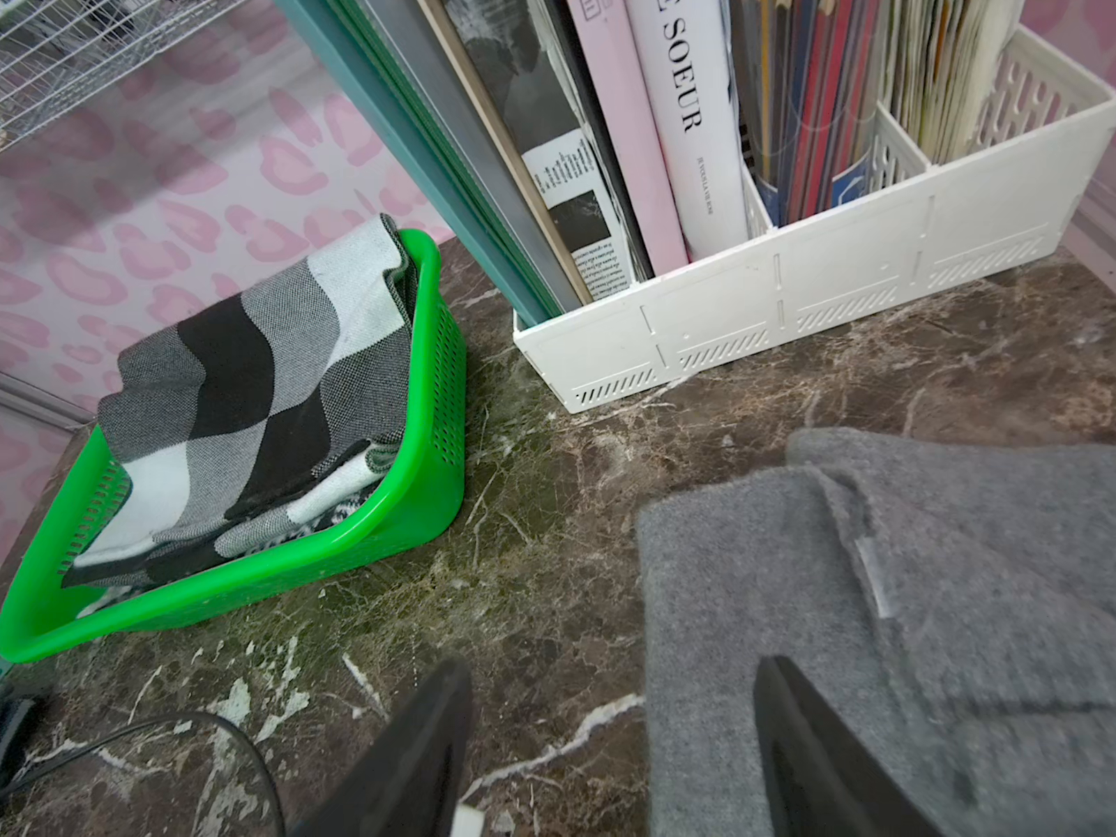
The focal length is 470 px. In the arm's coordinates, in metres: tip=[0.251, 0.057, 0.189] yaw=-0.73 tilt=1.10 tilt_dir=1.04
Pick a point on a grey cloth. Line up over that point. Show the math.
Grey cloth: pixel (1022, 608)
Where the gripper would land: (730, 729)
Error right in the image ≈ 0.116 m
Error up in the image ≈ 0.033 m
Image right, in the arm's axes = (cos(yaw), sin(yaw)) = (cos(-0.73), sin(-0.73)) = (0.745, -0.667)
Image up, in the arm's axes = (-sin(yaw), cos(yaw)) = (0.667, 0.745)
Move = error right * image right + error up * image up = 0.116 * (0.745, -0.667) + 0.033 * (0.667, 0.745) = (0.108, -0.053) m
Target = tip + move = (0.251, 0.057) + (0.108, -0.053) = (0.359, 0.004) m
Length of the move = sqrt(0.108^2 + (-0.053)^2) = 0.120 m
Already lined up (within 0.02 m)? 0.120 >= 0.02, so no
